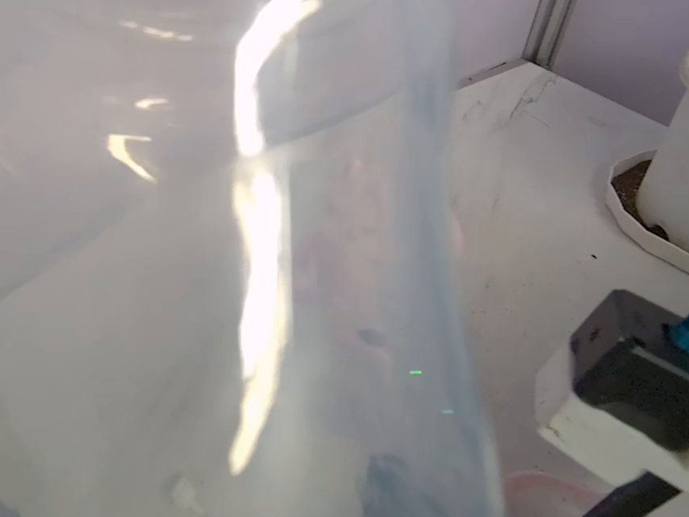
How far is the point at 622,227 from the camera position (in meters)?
0.622

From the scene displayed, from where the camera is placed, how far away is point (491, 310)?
0.537 meters

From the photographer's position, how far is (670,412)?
0.666 feet

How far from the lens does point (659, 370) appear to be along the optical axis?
0.197 m

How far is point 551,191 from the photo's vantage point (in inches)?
25.77

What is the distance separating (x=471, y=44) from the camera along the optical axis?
78.9cm

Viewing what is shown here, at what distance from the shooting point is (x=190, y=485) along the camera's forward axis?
25.1 cm

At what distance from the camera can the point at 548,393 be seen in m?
0.225
